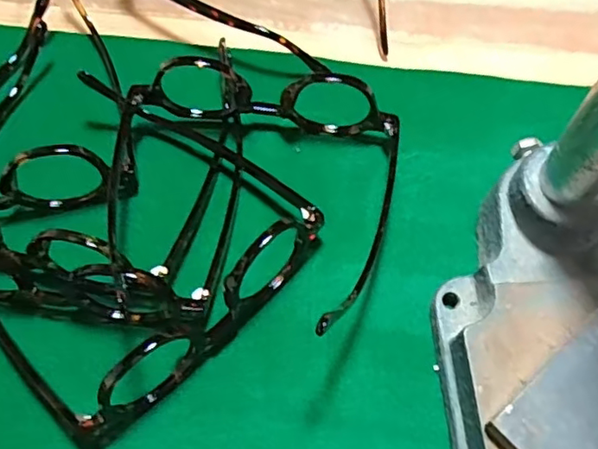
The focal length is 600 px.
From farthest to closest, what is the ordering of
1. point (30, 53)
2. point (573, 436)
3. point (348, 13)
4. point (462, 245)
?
1. point (348, 13)
2. point (30, 53)
3. point (462, 245)
4. point (573, 436)

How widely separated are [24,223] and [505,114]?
255 millimetres

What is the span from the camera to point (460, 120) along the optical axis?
32.6 centimetres

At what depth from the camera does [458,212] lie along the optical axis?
0.300 metres

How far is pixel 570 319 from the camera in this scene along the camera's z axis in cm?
24.2

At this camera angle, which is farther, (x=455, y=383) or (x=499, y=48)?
(x=499, y=48)

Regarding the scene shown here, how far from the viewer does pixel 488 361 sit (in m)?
0.235

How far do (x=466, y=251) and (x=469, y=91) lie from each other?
101 mm

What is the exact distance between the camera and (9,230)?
27.8 cm

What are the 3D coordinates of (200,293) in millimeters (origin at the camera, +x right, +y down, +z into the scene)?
(-43, 30, 264)

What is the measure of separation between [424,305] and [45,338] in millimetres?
172

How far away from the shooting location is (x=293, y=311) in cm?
27.5

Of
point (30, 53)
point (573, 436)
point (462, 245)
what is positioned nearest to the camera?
point (573, 436)

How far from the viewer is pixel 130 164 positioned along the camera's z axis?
11.76 inches

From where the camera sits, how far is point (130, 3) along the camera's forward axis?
0.368 metres

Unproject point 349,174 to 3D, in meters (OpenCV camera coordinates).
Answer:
(0.026, -0.026, 0.309)

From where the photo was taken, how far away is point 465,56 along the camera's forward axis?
351 mm

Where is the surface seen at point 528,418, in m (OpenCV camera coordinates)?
(0.083, 0.070, 0.215)

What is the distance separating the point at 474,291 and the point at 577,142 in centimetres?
8.1

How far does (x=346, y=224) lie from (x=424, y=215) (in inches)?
1.58

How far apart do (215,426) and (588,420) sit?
145mm

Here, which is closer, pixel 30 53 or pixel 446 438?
pixel 446 438

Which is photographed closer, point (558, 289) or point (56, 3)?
point (558, 289)
